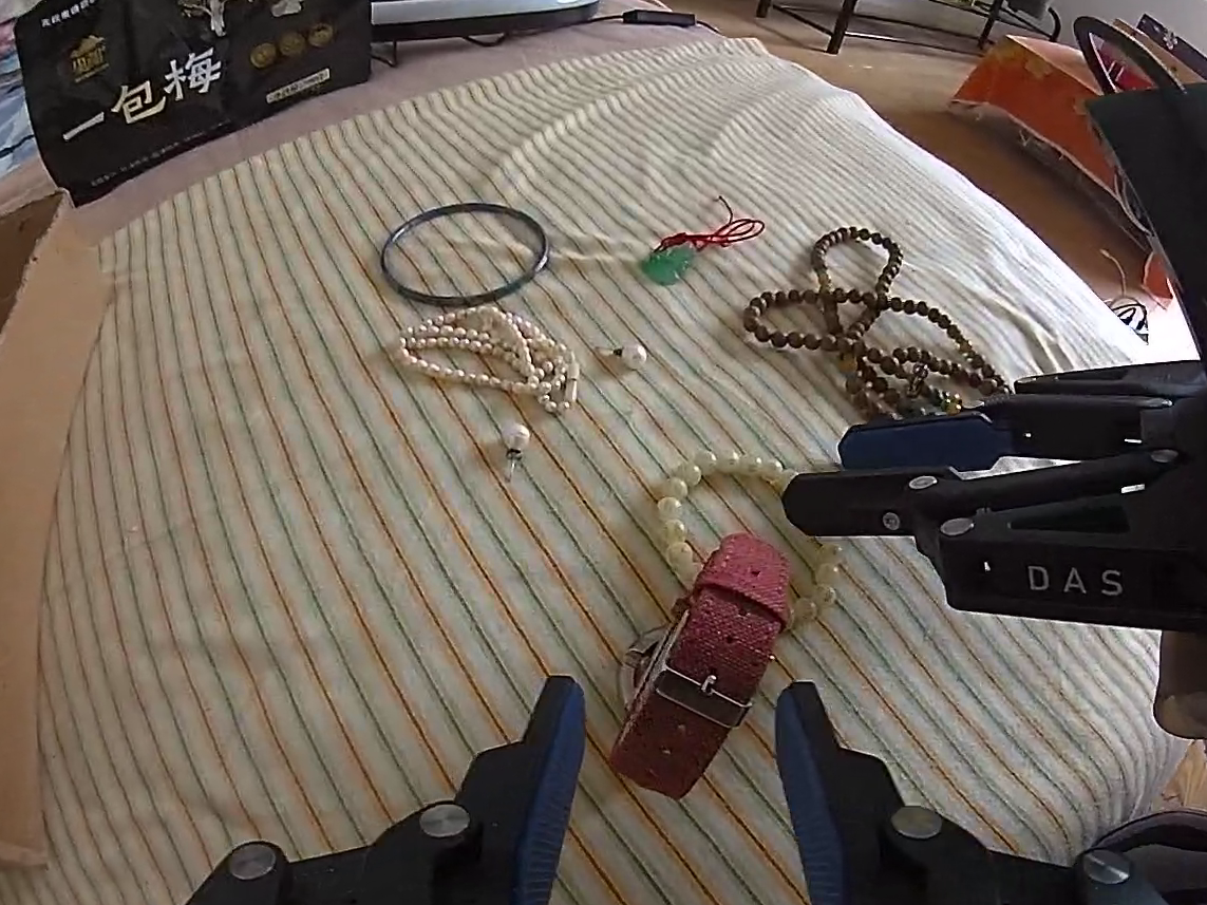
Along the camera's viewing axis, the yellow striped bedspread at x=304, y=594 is 163 mm out.
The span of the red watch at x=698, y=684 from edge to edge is 21 mm.
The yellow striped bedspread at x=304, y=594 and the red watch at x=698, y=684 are 116 mm apart.
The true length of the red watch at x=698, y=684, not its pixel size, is 63 mm.
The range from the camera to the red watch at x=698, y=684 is 125 mm.
